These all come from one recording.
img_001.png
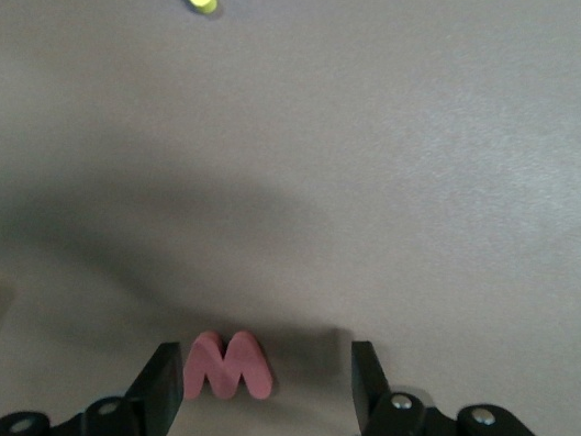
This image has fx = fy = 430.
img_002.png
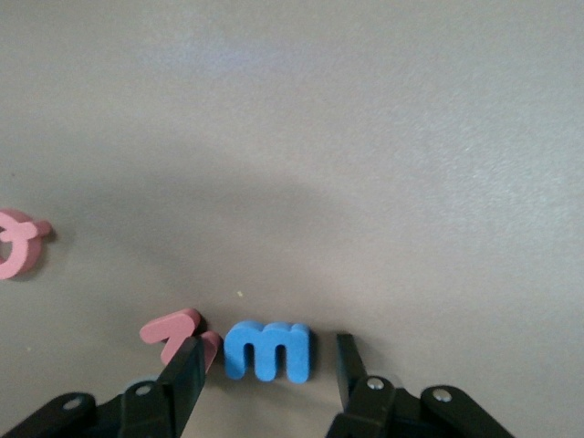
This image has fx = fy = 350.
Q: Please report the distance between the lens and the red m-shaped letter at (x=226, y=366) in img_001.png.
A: 6.6 inches
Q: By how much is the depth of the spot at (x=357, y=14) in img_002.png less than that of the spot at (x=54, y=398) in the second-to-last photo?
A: 1.5 inches
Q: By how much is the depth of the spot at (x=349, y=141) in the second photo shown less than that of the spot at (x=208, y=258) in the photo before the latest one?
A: 0.9 inches
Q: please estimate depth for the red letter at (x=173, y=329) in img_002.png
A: 6.0 inches
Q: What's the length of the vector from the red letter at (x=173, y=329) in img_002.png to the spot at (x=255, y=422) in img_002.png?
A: 2.3 inches
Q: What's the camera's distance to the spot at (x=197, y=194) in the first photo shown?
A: 6.7 inches
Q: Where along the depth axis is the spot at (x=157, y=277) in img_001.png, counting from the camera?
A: 6.8 inches
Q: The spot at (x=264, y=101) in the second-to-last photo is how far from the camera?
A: 6.5 inches
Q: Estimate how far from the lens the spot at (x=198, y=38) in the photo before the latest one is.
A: 6.5 inches
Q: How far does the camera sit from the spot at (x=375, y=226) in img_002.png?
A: 5.8 inches
